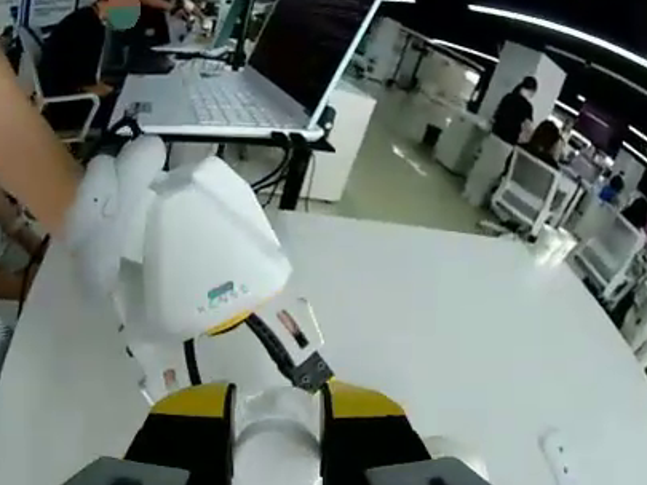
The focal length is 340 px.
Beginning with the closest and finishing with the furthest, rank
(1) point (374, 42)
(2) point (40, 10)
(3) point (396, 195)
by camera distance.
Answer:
1. (2) point (40, 10)
2. (3) point (396, 195)
3. (1) point (374, 42)

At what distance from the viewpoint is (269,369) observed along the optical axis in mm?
298

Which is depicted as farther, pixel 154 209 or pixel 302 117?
pixel 302 117

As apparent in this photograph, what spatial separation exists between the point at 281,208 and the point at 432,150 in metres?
4.39

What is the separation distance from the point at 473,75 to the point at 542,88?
1.17m

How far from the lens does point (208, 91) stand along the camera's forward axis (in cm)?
45.1

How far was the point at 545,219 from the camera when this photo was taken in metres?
2.24

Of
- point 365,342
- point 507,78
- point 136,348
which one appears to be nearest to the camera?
point 136,348

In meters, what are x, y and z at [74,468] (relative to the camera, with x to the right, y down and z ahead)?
(-0.173, 0.171, 0.153)

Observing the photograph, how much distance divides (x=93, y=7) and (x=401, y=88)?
15.891 feet

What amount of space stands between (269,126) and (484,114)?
5.41m

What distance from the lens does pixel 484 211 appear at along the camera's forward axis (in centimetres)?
331.1

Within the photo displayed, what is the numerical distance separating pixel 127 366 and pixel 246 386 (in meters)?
0.11

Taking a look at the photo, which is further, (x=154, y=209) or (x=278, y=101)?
(x=278, y=101)

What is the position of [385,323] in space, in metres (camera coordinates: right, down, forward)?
(0.078, 0.099, 0.403)

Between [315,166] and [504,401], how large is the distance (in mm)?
1775

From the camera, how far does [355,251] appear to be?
0.51m

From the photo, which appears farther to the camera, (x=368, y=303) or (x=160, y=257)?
(x=368, y=303)

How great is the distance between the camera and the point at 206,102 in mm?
404

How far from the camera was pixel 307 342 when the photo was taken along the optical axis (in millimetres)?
190

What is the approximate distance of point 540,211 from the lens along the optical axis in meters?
2.19

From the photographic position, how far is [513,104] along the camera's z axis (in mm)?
2719

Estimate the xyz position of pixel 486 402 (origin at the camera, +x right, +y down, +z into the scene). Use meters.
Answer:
(0.205, 0.192, 0.343)
